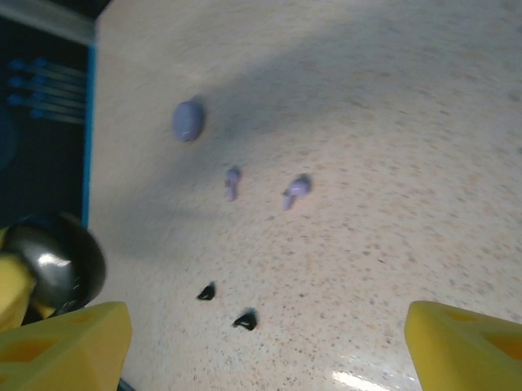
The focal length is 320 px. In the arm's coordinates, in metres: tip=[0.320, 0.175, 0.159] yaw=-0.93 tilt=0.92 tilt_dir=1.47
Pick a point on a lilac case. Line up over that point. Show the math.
Lilac case: at (188, 120)
Going straight down, the gripper lands at: (433, 271)
Error right in the image ≈ -0.250 m
Error up in the image ≈ 0.158 m
Image right, in the arm's axes = (cos(yaw), sin(yaw)) = (cos(-0.93), sin(-0.93)) = (0.598, -0.802)
Image up, in the arm's axes = (-sin(yaw), cos(yaw)) = (0.802, 0.598)
Move = error right * image right + error up * image up = -0.250 * (0.598, -0.802) + 0.158 * (0.802, 0.598) = (-0.023, 0.295) m
Goal = tip + move = (0.320, 0.175) + (-0.023, 0.295) = (0.297, 0.470) m
Distance to move = sqrt((-0.023)^2 + 0.295^2) = 0.296 m
Lined up already (within 0.02 m)? 0.296 >= 0.02, so no
